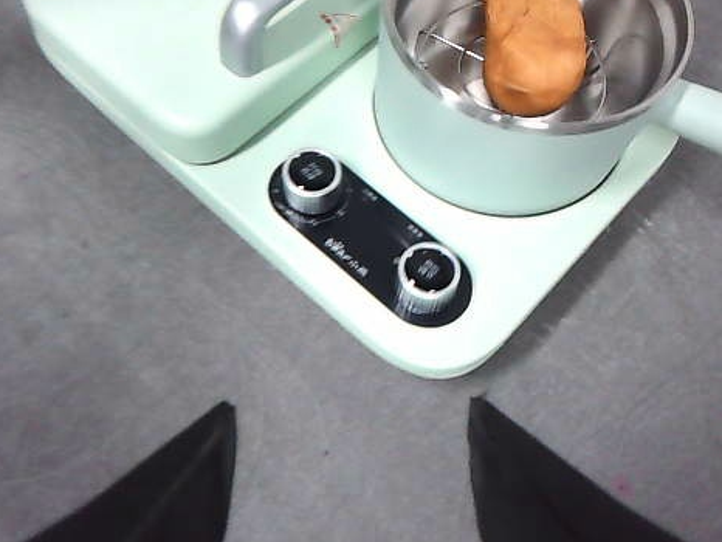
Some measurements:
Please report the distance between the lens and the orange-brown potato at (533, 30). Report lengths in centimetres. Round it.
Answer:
About 34 centimetres.
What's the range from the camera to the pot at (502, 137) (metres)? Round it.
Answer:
About 0.33 metres.
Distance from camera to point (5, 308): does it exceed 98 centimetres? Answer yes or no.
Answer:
No.
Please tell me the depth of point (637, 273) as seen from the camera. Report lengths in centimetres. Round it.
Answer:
About 45 centimetres.
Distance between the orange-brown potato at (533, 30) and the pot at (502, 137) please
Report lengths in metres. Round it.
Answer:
About 0.06 metres.
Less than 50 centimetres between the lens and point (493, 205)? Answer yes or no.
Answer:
Yes.
